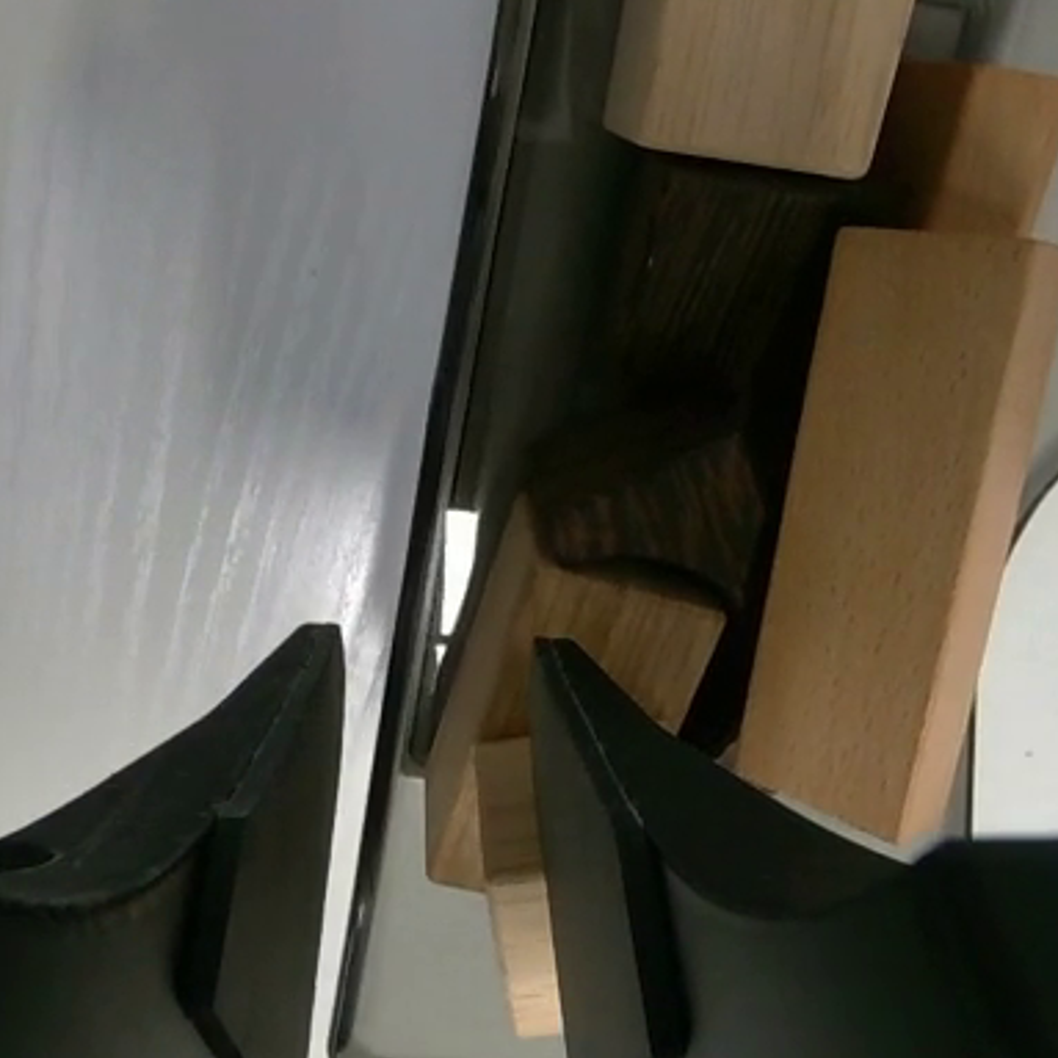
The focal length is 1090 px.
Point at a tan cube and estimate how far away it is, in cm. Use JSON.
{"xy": [766, 15], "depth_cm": 12.5}
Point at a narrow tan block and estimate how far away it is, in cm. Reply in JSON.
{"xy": [937, 332], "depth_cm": 12.7}
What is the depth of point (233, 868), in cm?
7.7
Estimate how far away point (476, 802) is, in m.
0.156
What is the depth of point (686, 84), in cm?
12.7
